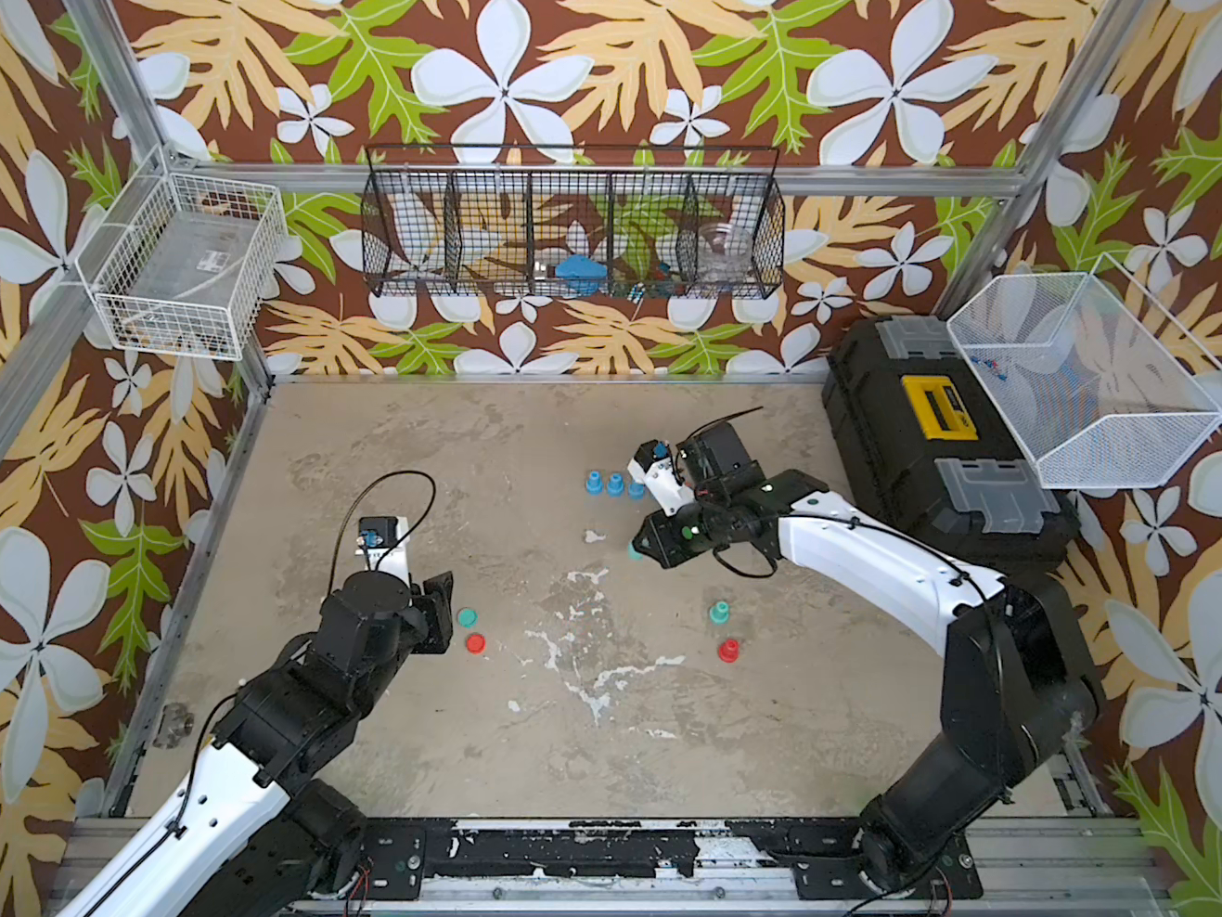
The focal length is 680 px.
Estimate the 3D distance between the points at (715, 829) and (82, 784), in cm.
74.3
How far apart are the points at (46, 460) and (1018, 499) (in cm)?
113.6
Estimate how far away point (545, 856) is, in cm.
76.6
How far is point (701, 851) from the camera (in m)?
0.769
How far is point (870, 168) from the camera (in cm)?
96.1
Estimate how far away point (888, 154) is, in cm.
94.3
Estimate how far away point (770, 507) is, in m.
0.635
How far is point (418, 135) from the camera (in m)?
0.919
